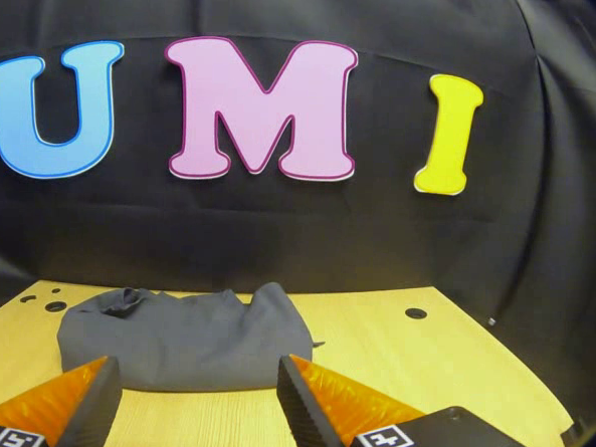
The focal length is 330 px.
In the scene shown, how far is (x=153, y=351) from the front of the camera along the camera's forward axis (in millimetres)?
466

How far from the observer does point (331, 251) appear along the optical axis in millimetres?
745

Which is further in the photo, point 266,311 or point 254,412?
point 266,311

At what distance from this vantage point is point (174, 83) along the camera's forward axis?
50.8 centimetres

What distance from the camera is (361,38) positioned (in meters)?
0.558

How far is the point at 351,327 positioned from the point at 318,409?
57.8 centimetres

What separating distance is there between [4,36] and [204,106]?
0.479 meters

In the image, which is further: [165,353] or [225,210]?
[225,210]

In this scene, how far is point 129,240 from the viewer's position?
62.4 centimetres

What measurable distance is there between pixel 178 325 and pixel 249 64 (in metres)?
0.579

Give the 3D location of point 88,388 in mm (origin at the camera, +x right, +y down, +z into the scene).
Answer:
(-77, 77, 93)

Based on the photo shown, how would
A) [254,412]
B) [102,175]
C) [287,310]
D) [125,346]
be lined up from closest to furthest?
[254,412] < [125,346] < [102,175] < [287,310]

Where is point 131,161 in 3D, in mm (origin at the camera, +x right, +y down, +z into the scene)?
(-313, -140, 546)

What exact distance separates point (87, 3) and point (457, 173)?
0.917 metres

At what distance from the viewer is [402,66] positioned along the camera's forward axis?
60.3 cm

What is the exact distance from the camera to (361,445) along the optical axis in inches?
2.92

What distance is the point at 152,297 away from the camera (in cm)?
62.2

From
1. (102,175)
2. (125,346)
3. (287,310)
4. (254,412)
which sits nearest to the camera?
(254,412)

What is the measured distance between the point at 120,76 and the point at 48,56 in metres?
0.167

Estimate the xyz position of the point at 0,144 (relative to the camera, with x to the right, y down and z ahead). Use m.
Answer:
(-0.595, -0.201, 0.434)

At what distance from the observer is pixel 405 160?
68.8cm

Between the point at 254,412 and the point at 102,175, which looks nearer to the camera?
the point at 254,412

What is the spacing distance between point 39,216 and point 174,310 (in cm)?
39.4
